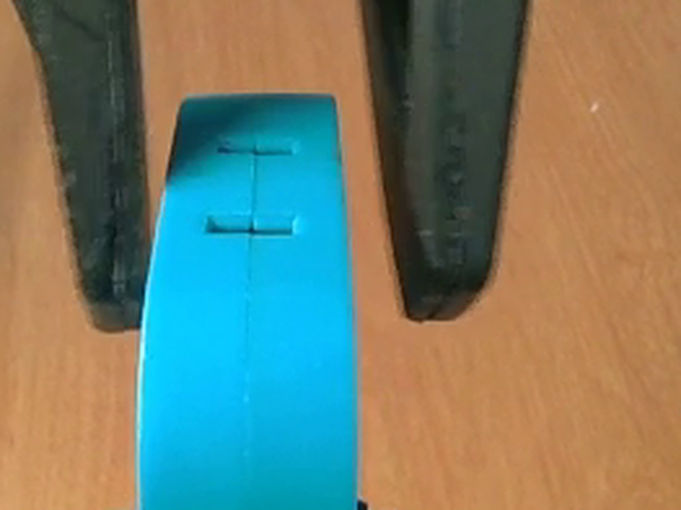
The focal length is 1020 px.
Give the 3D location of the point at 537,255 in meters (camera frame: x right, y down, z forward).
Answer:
(0.099, -0.001, 0.532)

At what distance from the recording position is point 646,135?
58.0 centimetres

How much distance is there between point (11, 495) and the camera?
1.506 ft

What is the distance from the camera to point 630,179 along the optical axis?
1.836 ft

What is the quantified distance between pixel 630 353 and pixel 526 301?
0.054 m

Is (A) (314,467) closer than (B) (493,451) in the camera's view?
Yes

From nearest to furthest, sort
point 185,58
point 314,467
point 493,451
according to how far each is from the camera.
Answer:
point 314,467 < point 493,451 < point 185,58

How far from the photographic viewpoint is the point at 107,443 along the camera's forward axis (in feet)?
1.553

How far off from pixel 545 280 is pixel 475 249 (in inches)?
17.07

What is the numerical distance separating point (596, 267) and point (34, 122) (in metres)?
0.340

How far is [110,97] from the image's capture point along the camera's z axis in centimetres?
8.8

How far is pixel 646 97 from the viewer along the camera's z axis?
59.9 centimetres

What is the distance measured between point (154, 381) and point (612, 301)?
45.5 cm

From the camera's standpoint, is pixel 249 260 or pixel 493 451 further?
pixel 493 451

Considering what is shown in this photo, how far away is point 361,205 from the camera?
0.558 metres

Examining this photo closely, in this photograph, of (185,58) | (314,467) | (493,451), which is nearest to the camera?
(314,467)

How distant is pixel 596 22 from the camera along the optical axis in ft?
2.112

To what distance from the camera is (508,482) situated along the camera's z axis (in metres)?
0.454

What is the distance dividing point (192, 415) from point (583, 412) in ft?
1.369

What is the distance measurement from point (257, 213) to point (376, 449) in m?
0.385

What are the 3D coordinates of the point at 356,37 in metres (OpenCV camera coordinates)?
(0.009, -0.139, 0.650)

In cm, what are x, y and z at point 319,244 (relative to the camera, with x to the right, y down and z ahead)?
(-0.2, -0.1, 9.1)
